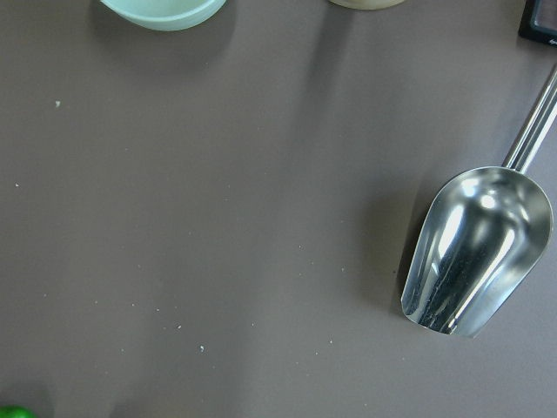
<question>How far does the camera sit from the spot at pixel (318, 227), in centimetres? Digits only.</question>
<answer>35.8</answer>
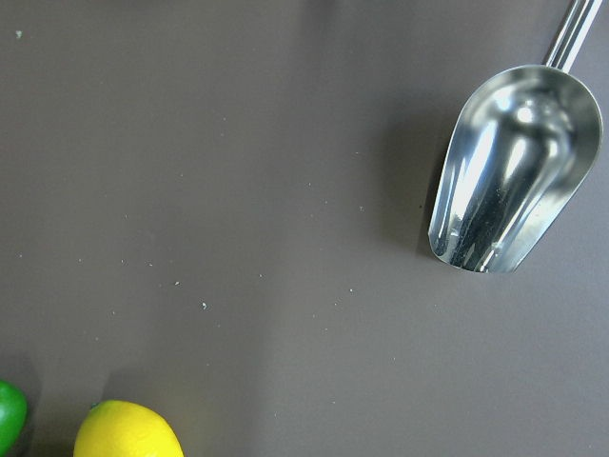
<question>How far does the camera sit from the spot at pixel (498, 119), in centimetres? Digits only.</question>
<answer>31.1</answer>
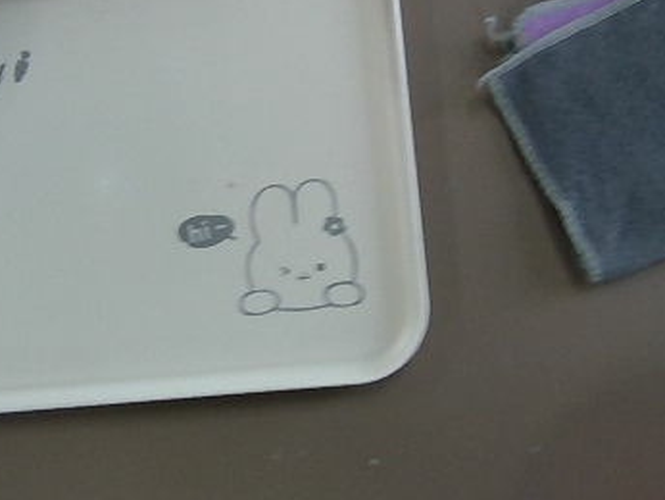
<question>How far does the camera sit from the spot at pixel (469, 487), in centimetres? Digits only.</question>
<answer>42.3</answer>
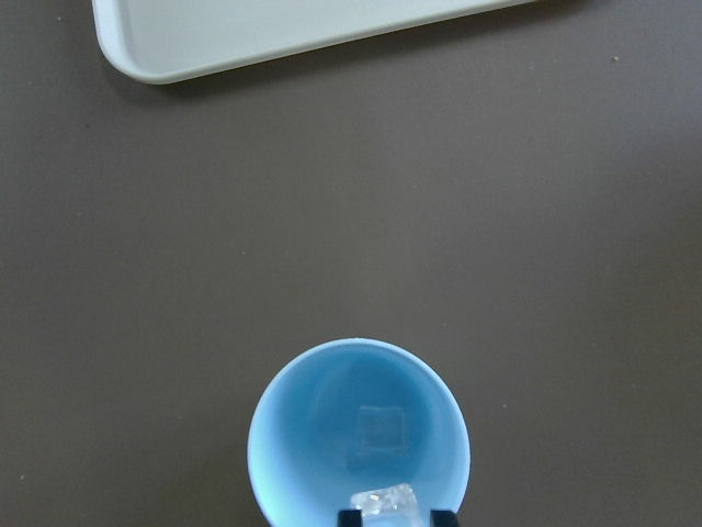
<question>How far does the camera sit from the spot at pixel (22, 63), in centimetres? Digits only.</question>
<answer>29.1</answer>
